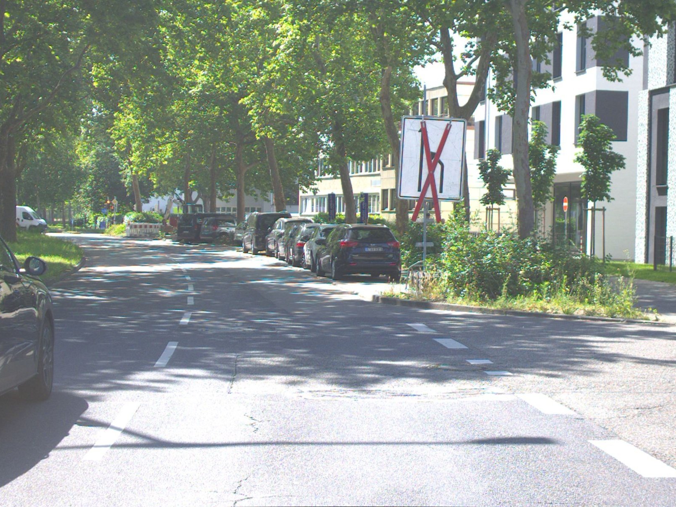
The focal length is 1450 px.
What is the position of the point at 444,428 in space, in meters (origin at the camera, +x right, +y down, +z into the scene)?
(0.81, 1.32, 11.02)

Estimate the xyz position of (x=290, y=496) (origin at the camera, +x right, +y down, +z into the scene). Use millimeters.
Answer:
(-268, 1358, 8165)

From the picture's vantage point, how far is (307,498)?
810 cm

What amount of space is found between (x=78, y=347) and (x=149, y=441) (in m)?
7.52

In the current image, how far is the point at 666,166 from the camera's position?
5273 cm

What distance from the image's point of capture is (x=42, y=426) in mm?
10998

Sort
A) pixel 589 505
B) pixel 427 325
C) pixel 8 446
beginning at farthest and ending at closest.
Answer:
pixel 427 325
pixel 8 446
pixel 589 505

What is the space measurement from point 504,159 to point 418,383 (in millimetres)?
51133

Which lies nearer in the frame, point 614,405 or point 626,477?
point 626,477

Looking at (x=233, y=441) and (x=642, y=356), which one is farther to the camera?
(x=642, y=356)

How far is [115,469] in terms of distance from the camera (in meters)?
9.05

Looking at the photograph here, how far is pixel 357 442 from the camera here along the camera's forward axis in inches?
410

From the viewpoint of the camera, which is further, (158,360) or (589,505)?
(158,360)

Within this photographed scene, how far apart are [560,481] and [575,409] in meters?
3.46

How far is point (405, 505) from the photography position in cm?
807

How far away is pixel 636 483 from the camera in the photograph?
8485 millimetres

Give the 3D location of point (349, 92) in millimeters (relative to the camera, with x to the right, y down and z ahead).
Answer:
(442, -6183, 56074)

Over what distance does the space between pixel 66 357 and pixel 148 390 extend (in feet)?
11.5

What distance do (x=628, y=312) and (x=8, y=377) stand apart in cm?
1413

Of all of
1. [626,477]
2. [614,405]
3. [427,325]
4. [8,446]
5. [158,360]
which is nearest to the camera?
[626,477]

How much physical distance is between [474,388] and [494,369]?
1600mm

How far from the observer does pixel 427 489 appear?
8.45 meters

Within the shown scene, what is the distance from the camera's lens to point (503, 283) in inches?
1005
